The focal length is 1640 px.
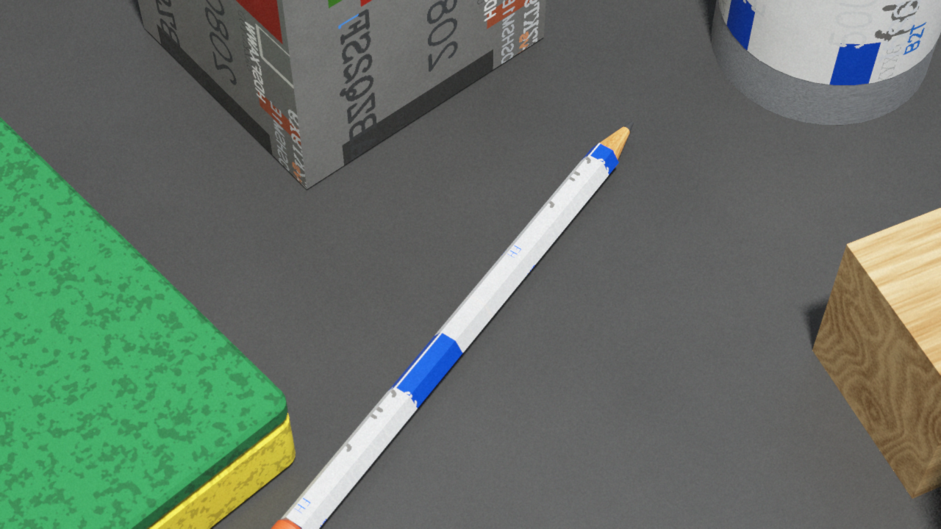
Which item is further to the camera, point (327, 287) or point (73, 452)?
point (327, 287)

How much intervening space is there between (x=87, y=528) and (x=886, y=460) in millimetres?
168

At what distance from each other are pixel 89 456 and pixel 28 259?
0.170ft

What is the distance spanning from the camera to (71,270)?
1.152ft

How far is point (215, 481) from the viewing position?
331mm

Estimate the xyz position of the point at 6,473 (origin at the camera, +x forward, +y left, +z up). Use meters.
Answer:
(0.323, 0.092, -0.041)

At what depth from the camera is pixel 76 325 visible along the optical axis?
0.343m

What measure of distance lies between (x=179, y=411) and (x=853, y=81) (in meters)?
0.180

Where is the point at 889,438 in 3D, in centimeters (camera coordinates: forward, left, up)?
(34.8, -8.9, -3.7)

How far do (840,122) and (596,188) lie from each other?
0.066 m

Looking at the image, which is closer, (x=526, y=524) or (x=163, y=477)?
(x=163, y=477)

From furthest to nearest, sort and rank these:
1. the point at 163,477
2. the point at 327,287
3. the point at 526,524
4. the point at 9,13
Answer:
the point at 9,13
the point at 327,287
the point at 526,524
the point at 163,477

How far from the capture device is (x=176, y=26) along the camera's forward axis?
0.404 meters

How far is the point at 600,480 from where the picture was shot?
1.150 feet

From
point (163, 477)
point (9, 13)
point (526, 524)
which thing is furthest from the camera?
point (9, 13)

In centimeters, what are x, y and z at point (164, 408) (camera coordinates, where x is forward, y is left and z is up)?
(33.1, 6.2, -2.9)

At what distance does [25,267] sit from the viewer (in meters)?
0.351

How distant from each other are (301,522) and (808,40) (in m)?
0.163

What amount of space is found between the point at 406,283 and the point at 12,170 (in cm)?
9.2

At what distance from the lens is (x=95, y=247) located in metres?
0.355

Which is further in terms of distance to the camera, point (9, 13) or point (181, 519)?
point (9, 13)

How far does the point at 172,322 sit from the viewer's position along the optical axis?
343 millimetres

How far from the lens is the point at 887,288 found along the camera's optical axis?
12.98 inches
